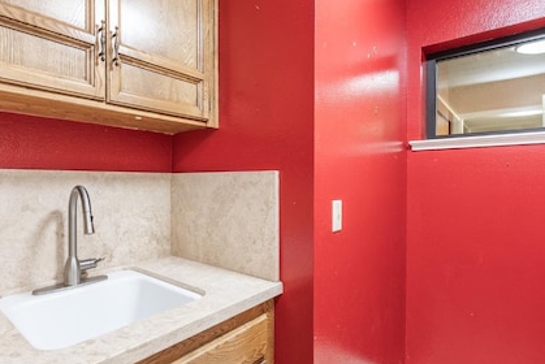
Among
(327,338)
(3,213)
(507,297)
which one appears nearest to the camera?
(3,213)

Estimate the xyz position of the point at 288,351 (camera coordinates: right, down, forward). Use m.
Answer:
(0.04, 0.59, 1.14)

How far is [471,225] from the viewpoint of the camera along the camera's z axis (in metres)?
1.83

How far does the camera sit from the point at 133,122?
1224 mm

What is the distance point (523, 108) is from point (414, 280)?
1.03 m

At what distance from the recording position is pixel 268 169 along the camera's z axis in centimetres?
120

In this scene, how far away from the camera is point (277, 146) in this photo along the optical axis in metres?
1.18

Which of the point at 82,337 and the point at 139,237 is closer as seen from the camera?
the point at 82,337

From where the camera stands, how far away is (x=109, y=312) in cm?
109

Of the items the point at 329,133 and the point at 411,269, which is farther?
the point at 411,269

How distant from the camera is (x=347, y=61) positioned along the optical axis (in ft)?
4.34

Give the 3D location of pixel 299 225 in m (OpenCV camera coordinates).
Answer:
(0.08, 0.15, 1.13)

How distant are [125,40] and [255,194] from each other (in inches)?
26.7

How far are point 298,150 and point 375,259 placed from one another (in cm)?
74

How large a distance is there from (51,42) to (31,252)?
2.28 ft

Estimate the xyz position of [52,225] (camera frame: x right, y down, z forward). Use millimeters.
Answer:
(-799, 158, 1073)

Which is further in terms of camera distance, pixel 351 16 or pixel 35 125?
pixel 351 16

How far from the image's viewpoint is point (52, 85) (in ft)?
2.70

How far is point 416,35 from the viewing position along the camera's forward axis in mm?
1998

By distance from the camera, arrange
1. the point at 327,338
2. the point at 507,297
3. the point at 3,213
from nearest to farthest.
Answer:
the point at 3,213, the point at 327,338, the point at 507,297

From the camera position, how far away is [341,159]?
50.2 inches

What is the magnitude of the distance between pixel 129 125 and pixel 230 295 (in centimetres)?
80

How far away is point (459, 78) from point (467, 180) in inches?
24.3
